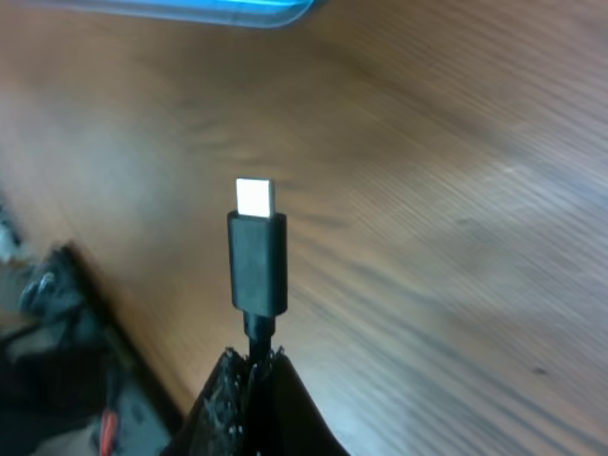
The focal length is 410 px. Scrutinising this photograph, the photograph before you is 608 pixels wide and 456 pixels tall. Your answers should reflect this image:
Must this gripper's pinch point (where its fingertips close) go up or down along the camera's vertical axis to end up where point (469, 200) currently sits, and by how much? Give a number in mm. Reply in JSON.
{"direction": "up", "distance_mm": 49}

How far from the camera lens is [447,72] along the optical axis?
24.3 centimetres

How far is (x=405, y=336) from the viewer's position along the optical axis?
246 mm

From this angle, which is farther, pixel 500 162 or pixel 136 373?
pixel 136 373

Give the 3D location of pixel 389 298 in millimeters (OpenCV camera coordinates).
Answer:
(50, 42, 252)

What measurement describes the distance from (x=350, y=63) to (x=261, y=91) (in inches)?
2.80

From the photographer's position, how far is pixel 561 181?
0.214m

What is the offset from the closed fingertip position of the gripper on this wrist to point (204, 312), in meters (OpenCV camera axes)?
(-0.070, 0.033, 0.228)

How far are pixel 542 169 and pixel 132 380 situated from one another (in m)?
0.321

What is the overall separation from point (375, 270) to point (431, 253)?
0.034 m

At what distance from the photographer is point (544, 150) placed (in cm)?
21.8

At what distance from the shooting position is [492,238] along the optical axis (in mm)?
227

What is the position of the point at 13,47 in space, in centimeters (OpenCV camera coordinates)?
(-39.1, -24.4, 51.4)

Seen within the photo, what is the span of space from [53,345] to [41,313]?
40 mm

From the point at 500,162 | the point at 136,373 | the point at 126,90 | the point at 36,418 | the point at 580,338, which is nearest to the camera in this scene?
the point at 580,338

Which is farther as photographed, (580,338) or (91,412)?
(91,412)

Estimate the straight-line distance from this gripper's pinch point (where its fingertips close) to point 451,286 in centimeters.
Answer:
16.7

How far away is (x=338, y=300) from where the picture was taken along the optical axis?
26.7 cm

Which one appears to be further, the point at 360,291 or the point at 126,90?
the point at 126,90

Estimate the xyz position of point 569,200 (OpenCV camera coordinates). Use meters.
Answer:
(0.129, -0.013, 0.212)

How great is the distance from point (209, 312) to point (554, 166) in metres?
0.244

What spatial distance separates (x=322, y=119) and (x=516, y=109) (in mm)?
114

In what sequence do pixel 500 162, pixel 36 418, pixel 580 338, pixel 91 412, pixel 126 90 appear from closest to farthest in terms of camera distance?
pixel 580 338 → pixel 500 162 → pixel 36 418 → pixel 91 412 → pixel 126 90

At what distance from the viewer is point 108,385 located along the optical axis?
0.316 metres

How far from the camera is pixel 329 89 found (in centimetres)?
27.8

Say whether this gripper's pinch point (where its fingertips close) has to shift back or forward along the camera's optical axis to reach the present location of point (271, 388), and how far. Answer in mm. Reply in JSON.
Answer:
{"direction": "back", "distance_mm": 20}

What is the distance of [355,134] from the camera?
0.268 meters
